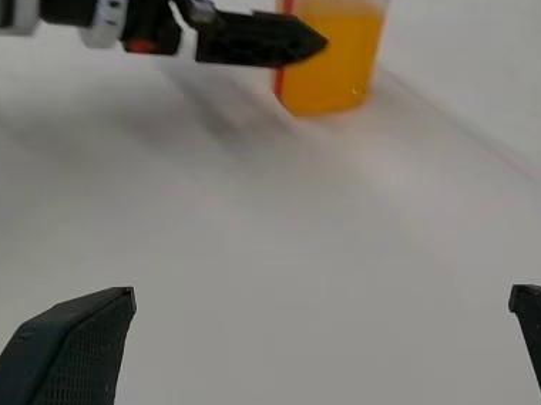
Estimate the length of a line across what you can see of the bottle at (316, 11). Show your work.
Physical span ~ 6.1 cm
Edge pixels: (279, 9), (384, 16)
Apparent span = sqrt((384 - 279)**2 + (16 - 9)**2) = 105 px
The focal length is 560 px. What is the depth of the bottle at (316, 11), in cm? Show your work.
Distance = focal length * physical span / apparent span = 560 * 6.1 / 105 = 32.5 cm
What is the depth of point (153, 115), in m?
0.328
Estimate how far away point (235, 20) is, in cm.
26.8
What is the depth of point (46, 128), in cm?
31.1
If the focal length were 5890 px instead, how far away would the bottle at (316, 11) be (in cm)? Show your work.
Distance = focal length * physical span / apparent span = 5890 * 6.1 / 105 = 342.2 cm
